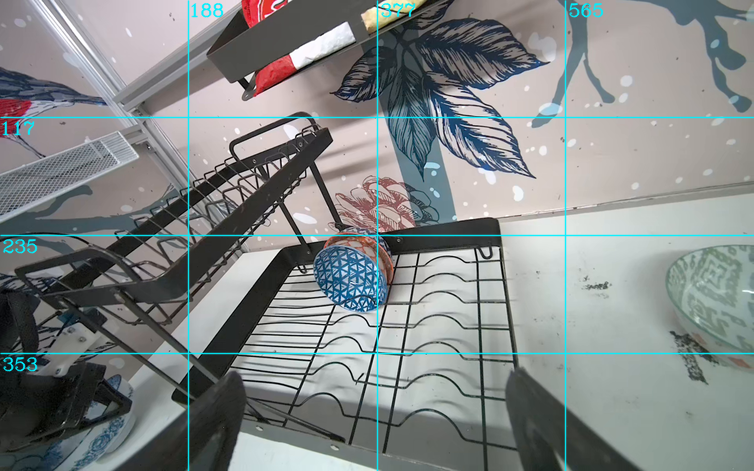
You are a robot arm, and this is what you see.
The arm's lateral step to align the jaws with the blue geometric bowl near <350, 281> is 0.034 m left.
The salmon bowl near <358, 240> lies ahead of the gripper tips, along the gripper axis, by 0.272 m.
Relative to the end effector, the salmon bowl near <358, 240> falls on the left.
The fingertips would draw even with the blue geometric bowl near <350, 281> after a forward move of 0.267 m.
